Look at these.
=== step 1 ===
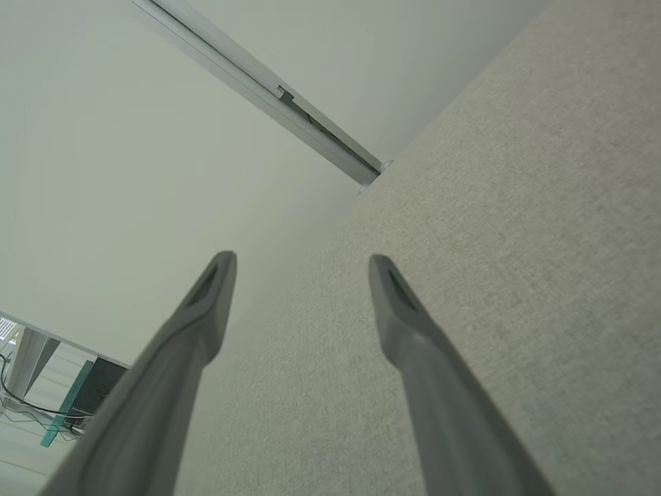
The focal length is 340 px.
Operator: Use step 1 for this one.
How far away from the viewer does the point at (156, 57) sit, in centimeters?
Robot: 56.0 cm.
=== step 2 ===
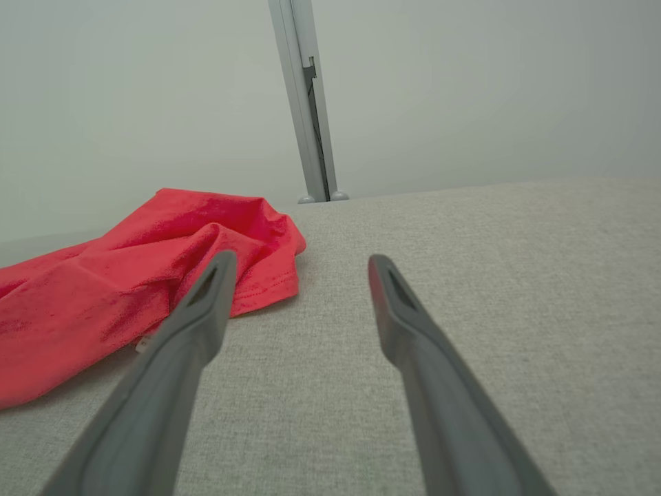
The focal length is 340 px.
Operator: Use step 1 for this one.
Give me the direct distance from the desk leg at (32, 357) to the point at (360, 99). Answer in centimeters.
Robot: ~166.2 cm
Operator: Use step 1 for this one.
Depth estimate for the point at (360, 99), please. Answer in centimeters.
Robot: Around 62.1 cm.
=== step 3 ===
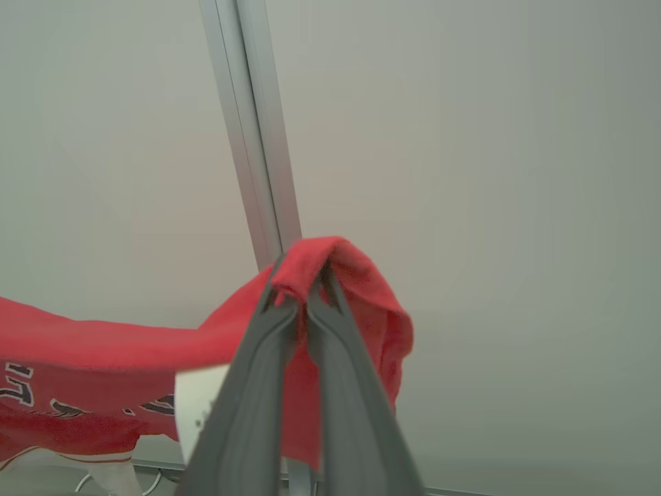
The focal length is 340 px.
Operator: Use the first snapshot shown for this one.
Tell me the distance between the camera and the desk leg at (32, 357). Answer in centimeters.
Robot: It's about 131.1 cm away.
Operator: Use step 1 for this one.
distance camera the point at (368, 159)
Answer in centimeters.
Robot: About 69.6 cm.
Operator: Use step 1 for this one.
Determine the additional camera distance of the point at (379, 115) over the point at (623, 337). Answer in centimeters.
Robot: It's 50.1 cm farther away.
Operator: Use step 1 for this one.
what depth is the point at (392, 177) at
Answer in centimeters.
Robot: 38.3 cm.
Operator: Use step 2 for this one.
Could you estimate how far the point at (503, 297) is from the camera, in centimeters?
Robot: Around 23.3 cm.
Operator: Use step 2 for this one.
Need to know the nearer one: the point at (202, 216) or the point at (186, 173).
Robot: That would be the point at (202, 216).
